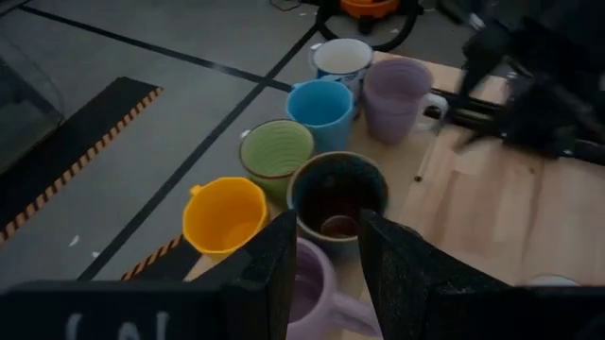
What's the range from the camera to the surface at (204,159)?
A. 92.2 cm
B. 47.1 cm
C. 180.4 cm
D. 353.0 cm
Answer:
C
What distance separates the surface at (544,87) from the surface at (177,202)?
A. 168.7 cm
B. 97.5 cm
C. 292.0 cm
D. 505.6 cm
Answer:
A
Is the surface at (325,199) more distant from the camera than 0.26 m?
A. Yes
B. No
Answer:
A
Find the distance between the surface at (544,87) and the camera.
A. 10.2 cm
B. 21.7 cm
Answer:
B
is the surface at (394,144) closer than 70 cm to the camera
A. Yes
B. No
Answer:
A
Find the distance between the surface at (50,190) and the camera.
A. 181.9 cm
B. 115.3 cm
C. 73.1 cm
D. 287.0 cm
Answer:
A
